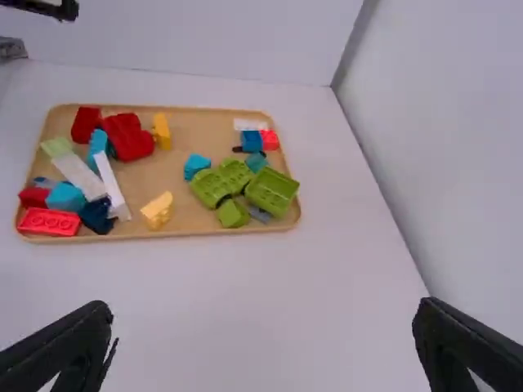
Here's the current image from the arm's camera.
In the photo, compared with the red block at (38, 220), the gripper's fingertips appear lower.
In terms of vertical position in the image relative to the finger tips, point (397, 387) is further down.
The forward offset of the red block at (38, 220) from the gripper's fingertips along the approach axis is 269 millimeters.
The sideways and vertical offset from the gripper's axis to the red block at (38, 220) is 278 millimeters left and 122 millimeters down.
